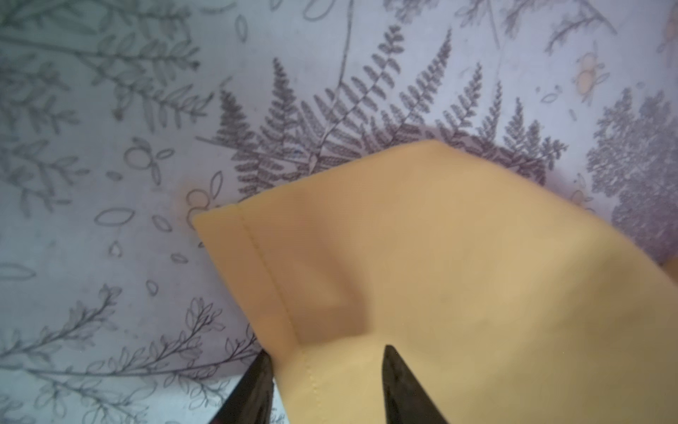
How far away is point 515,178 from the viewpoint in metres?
0.10

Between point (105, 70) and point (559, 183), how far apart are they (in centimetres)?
17.6

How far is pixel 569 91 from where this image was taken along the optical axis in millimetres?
102

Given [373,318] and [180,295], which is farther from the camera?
[373,318]

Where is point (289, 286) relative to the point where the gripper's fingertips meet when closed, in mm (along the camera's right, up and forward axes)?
(-15, 28, -9)

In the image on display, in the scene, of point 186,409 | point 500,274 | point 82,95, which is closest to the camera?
point 82,95

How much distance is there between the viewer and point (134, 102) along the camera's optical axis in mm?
65

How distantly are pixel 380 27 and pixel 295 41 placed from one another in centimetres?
2.9

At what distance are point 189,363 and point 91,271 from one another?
4.2cm

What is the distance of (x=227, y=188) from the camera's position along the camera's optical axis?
76 millimetres

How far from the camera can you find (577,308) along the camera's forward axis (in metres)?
0.12

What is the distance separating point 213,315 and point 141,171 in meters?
0.05

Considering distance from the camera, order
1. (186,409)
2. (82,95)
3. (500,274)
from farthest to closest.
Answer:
(500,274) → (186,409) → (82,95)

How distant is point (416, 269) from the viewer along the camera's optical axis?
0.326 feet

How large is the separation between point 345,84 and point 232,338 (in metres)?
0.09

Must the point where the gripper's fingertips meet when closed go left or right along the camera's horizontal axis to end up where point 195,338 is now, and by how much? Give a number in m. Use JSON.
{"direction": "left", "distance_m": 0.047}

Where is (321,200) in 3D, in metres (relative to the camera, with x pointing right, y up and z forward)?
(-0.003, 0.006, 0.084)

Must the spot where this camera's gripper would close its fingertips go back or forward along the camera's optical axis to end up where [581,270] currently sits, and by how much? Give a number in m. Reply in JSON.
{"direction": "forward", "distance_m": 0.025}

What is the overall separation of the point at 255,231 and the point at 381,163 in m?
0.05

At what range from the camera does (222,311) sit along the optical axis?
0.271ft

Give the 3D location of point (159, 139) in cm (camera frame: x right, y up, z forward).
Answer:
(-4.9, 2.2, 6.8)

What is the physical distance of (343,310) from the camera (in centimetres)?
9.5

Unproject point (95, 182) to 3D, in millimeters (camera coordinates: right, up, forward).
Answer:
(-66, 10, 66)

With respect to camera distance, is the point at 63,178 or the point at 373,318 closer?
the point at 63,178

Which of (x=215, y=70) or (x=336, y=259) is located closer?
(x=215, y=70)

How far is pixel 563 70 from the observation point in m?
0.10

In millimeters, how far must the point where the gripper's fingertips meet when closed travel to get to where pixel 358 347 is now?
13
